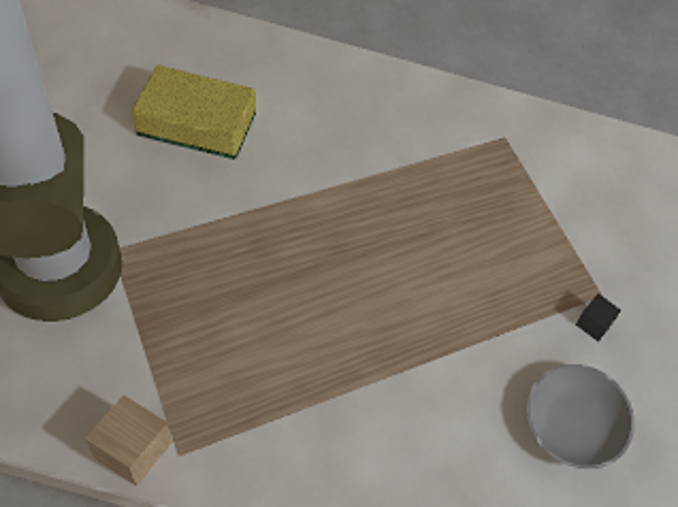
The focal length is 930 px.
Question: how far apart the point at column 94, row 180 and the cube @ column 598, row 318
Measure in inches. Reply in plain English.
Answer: About 19.2 inches, straight-line.

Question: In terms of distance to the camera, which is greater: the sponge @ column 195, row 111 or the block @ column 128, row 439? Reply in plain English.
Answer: The sponge, by depth.

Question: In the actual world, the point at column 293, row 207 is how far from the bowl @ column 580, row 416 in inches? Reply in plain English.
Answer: Somewhere around 13.1 inches.

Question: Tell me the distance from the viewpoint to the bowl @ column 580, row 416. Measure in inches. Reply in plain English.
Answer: Maybe 31.4 inches.

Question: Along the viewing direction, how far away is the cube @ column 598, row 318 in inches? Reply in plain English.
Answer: Somewhere near 32.5 inches.

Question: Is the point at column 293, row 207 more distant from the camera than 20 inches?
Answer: yes

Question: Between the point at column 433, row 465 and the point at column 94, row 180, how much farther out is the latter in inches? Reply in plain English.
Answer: Roughly 5.3 inches.

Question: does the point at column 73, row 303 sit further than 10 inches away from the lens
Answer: yes

